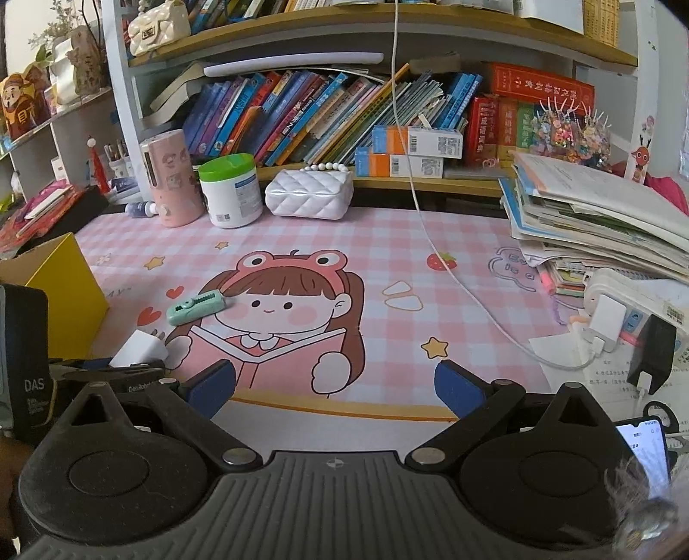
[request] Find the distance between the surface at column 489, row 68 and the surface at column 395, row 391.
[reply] 55.2 cm
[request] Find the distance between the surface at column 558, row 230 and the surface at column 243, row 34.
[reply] 56.8 cm
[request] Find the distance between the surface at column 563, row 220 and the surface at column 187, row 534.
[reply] 37.2 cm
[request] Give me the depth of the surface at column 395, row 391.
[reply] 24.9 cm
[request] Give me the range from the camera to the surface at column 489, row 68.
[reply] 42.2 cm
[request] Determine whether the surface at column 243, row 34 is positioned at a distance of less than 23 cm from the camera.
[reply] No
